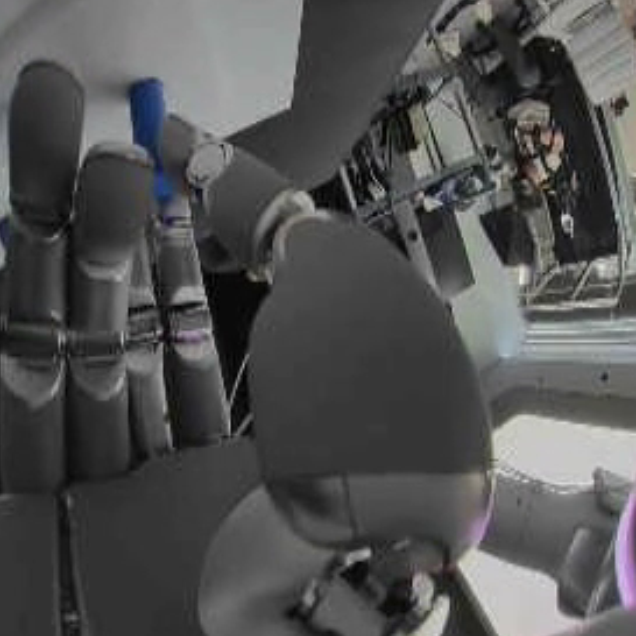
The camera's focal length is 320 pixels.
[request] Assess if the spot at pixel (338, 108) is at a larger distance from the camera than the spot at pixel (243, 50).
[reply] yes
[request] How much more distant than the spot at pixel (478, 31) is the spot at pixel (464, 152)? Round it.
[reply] 1.1 meters
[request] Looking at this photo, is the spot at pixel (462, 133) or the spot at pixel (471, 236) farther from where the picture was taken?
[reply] the spot at pixel (471, 236)
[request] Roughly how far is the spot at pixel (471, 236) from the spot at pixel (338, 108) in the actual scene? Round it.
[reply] 3.7 meters
